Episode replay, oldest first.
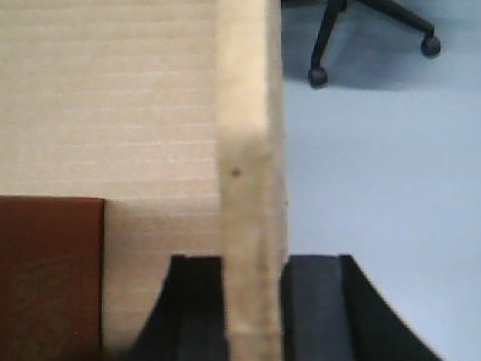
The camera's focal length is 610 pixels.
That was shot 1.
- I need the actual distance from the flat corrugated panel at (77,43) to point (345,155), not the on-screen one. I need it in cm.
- About 108.0 cm.
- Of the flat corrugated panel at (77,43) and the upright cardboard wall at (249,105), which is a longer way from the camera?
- The flat corrugated panel.
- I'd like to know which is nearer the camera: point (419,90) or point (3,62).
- Point (3,62).
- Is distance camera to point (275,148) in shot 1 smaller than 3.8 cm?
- No.
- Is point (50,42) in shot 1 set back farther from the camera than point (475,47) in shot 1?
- No.
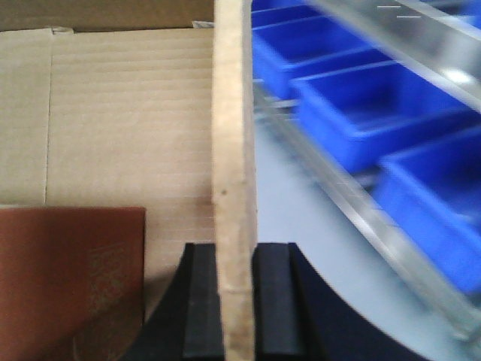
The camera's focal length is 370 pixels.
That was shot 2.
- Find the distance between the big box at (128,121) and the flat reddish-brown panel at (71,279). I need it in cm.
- About 13.0 cm.
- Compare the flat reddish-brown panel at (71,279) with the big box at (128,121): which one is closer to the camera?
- The flat reddish-brown panel.
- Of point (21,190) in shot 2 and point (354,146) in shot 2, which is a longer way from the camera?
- Point (354,146) in shot 2.
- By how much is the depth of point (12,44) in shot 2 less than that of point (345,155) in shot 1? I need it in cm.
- 102.8 cm.
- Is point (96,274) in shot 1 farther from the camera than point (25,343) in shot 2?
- Yes.
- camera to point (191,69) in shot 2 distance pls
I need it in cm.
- About 28.4 cm.
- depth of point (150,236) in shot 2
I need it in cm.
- About 26.3 cm.
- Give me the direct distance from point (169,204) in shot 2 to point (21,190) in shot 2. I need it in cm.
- About 11.0 cm.
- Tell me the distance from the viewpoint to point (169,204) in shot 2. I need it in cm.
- About 27.2 cm.
